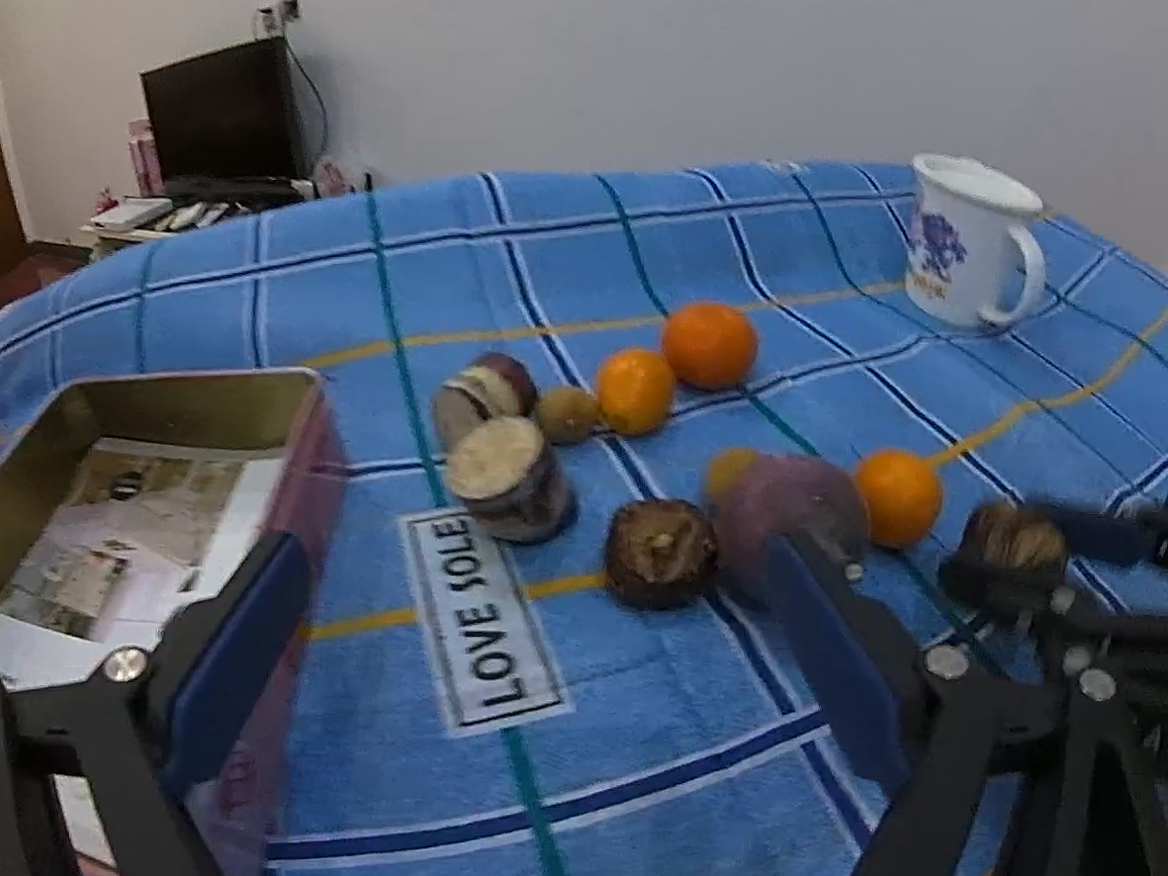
Q: If the open tin box at x=89, y=478 were picked up and set down at the dark brown husked fruit at x=660, y=552, which way would it have moved across the image: left or right?
A. right B. left
A: A
Q: Is the dark brown husked fruit at x=660, y=552 too wide for gripper fingers that max out at 3 inches?
A. No B. Yes
A: A
